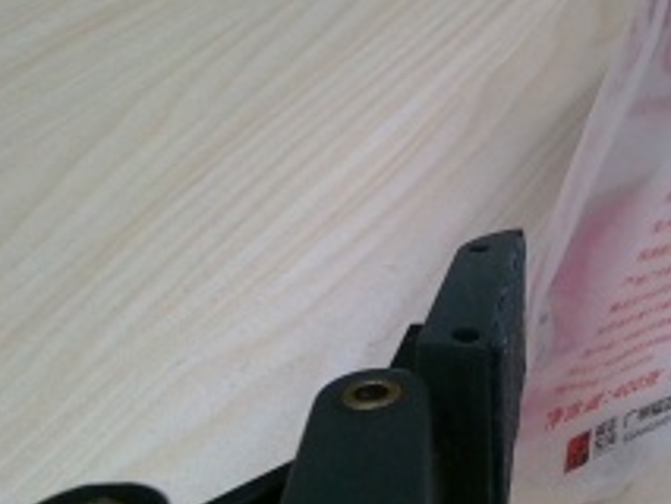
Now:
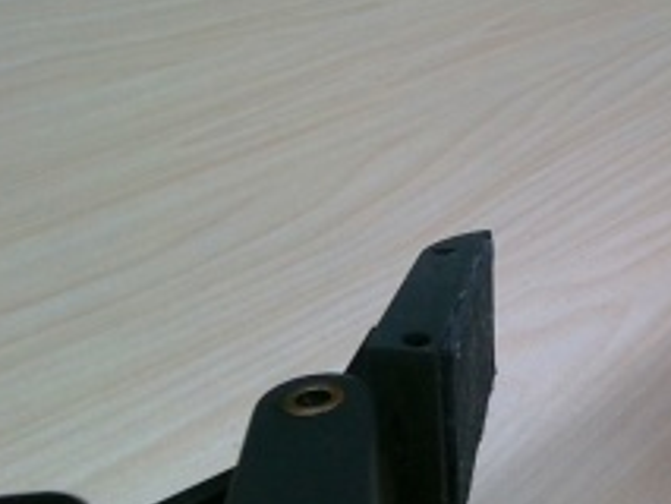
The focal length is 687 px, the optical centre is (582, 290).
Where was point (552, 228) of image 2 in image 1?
[220, 271]
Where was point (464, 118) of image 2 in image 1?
[79, 140]
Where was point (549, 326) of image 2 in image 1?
[229, 411]
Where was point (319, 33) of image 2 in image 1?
out of view
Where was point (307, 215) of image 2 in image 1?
out of view
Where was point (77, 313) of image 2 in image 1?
out of view
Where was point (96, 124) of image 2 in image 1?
out of view
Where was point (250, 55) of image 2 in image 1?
out of view
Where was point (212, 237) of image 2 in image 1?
out of view
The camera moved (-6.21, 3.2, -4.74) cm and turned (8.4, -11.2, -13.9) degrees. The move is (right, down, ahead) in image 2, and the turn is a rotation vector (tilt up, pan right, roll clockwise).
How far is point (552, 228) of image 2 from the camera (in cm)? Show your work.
In image 1: (220, 271)
Lens distortion: small
Without the rotation = (220, 271) rotated by (-8.4, 11.2, 13.9) degrees = (379, 304)
Disparity in x = 379 - 552 = -173 px
Pixels from centre = 379 - 582 = -203 px
Depth = (focal length × move right - pixels from centre × move ahead) / disparity = (687 × (-6.21) - (-203) × (-4.74)) / (-173) = (-4266.27 - 962.22) / (-173) = -5228.49 / (-173) = 30.2 cm
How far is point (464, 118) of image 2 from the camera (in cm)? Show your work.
In image 1: (79, 140)
Lens distortion: small
Without the rotation = (79, 140) rotated by (-8.4, 11.2, 13.9) degrees = (302, 167)
Disparity in x = 302 - 464 = -162 px
Pixels from centre = 302 - 582 = -280 px
Depth = (focal length × move right - pixels from centre × move ahead) / disparity = (687 × (-6.21) - (-280) × (-4.74)) / (-162) = (-4266.27 - 1327.2) / (-162) = -5593.47 / (-162) = 34.5 cm
